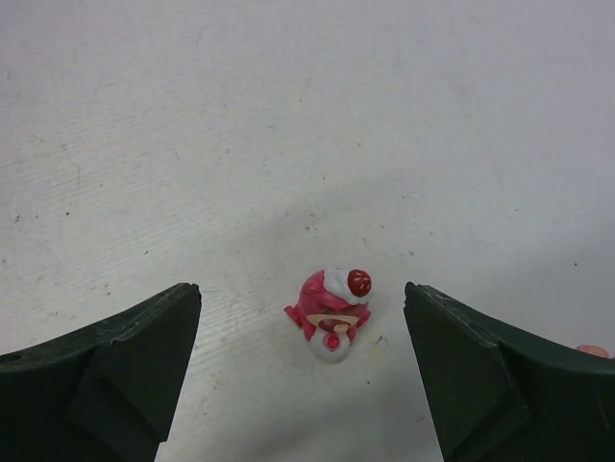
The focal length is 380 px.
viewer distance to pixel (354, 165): 0.270 m
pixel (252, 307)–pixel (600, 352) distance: 0.204 m
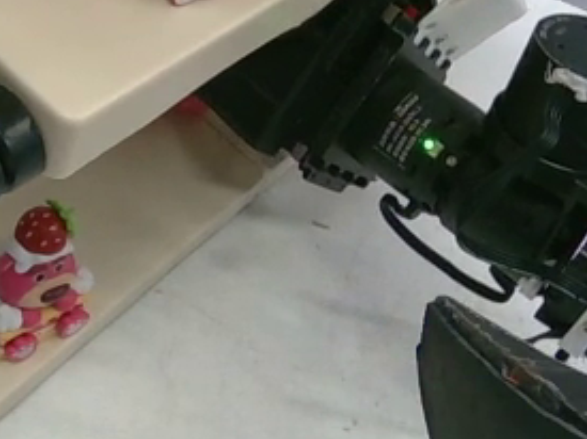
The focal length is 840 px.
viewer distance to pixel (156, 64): 0.213 m
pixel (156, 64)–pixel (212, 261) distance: 0.273 m
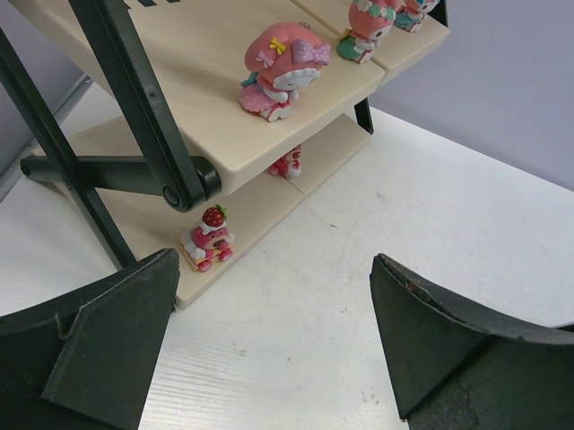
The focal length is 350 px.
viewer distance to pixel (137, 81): 0.159 m
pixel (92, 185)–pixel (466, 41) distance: 0.704 m
